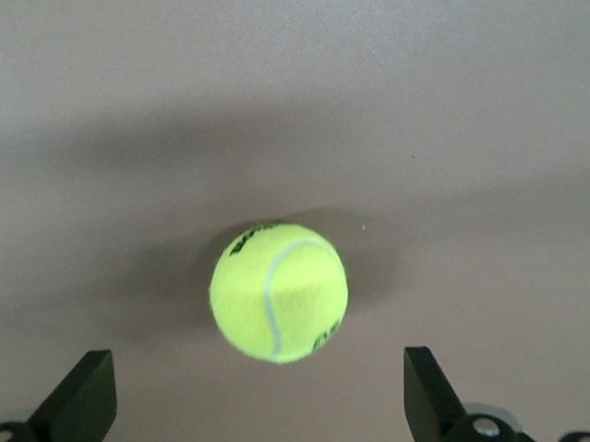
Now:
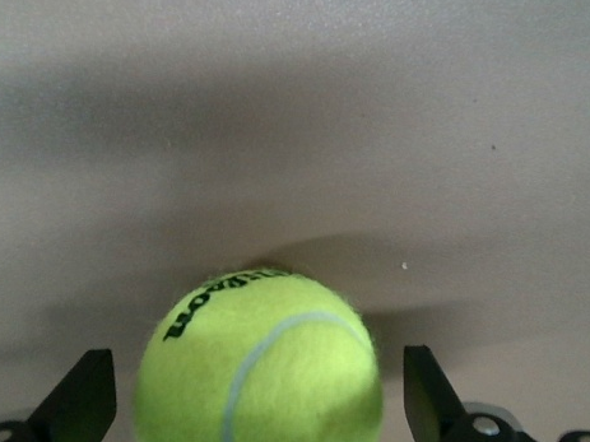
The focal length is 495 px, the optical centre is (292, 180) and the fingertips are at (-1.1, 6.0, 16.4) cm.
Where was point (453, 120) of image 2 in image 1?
[391, 140]
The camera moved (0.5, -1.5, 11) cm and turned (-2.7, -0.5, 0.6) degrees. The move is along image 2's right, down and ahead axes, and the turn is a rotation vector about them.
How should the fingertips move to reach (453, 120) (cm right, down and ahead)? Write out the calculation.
Match in image 1: (391, 140)
Lens distortion: small
With the camera's turn undone = (391, 140) rotated by (2.7, 0.5, -0.6) degrees = (395, 115)
Disparity in x = 395 − 453 = -58 px
Pixels from centre = 395 − 292 = 103 px
Depth = (focal length × move right − pixels from centre × move ahead) ÷ disparity = (495 × 0.5 − 103 × 11) ÷ (-58) = (247.5 − 1133) ÷ (-58) = -885.5 ÷ (-58) = 15.3 cm
Right of the camera = (x − centre x) × depth ÷ focal length = (453 − 292) × 15.3 ÷ 495 = 5.0 cm
Down from the camera = (y − centre y) × depth ÷ focal length = (120 − 180) × 15.3 ÷ 495 = -1.9 cm
From the fingertips = (right, down, depth) − fingertips = (5.0, -1.9, 15.3) − (-1.1, 6.0, 16.4) = (6.1, -7.9, -1.1) cm
If I closed now, would that point be between the fingertips? no
